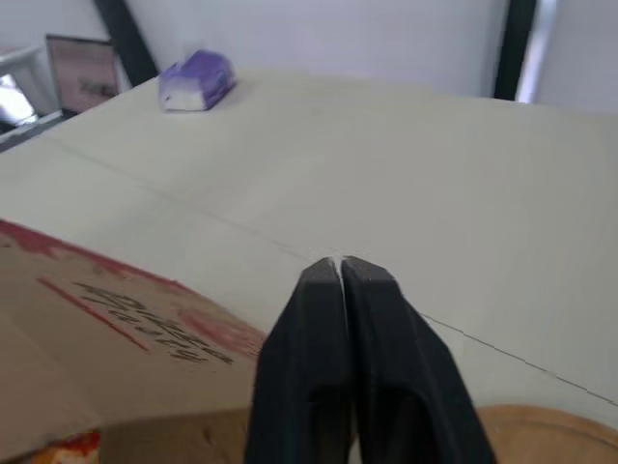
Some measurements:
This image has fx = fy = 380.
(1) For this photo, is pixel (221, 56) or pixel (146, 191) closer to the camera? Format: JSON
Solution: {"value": "pixel (146, 191)"}
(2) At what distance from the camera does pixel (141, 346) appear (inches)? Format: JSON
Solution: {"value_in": 4.8}
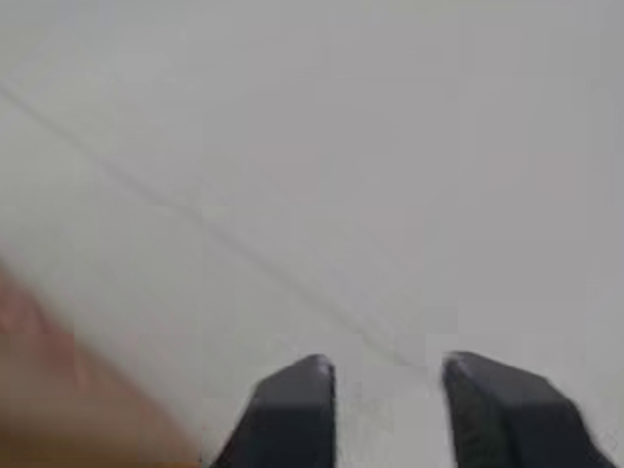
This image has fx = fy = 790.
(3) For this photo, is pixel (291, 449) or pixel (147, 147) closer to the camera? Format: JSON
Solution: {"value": "pixel (291, 449)"}
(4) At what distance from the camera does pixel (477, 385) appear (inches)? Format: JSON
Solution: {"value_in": 3.2}
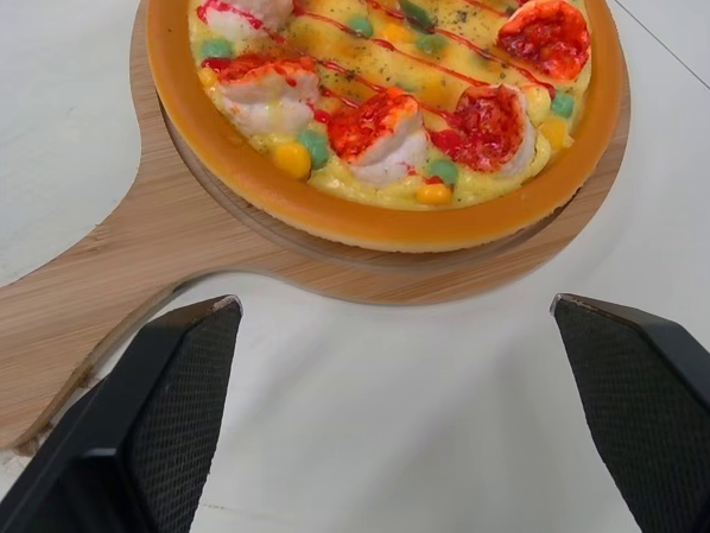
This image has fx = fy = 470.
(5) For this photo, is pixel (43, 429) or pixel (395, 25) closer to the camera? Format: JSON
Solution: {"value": "pixel (43, 429)"}
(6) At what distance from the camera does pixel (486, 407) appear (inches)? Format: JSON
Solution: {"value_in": 6.3}
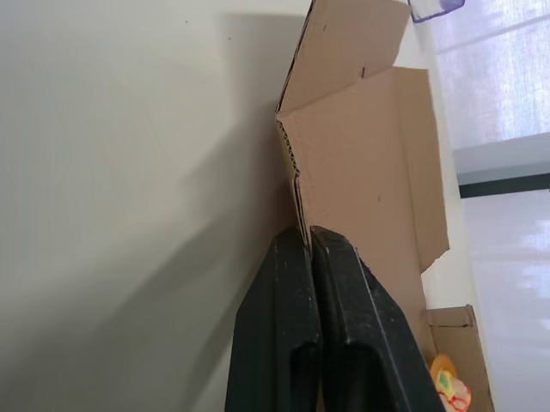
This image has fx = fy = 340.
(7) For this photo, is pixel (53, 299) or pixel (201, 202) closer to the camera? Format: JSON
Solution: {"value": "pixel (53, 299)"}
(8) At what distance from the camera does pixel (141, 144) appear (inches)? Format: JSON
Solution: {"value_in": 3.3}
